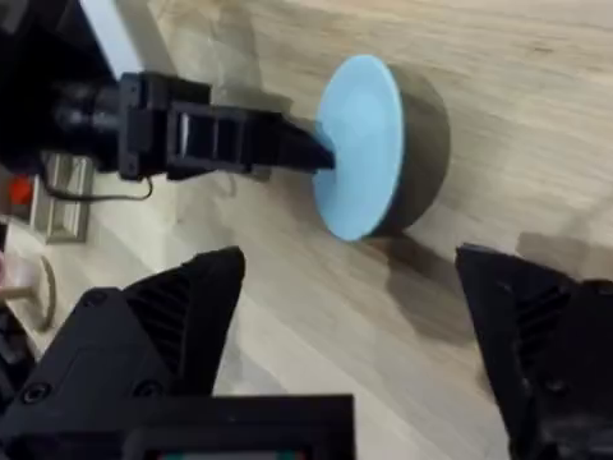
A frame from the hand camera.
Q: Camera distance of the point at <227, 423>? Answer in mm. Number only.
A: 100
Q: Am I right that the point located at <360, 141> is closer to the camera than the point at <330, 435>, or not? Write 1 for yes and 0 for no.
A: 0
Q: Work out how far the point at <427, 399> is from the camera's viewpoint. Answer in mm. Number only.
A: 292
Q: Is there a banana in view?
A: No, there is no banana in view.
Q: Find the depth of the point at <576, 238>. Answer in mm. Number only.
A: 234
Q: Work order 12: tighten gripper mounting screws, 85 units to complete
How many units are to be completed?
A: 85 units
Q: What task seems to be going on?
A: Handling a round object with grippers
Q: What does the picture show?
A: A black robot gripper touches a round, light blue-faced object on a pale wooden surface, with another gripper's jaws in the foreground.
